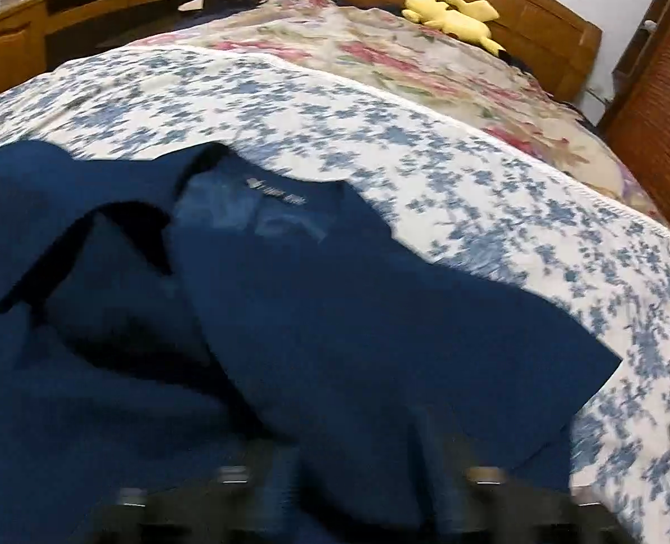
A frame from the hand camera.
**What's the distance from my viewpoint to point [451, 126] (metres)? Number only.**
0.495

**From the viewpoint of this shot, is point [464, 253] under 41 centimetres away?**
Yes.

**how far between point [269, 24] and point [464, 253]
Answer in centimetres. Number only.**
101.5

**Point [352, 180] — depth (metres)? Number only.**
0.351

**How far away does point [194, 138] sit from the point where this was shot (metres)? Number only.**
0.351

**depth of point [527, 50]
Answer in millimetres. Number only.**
1128

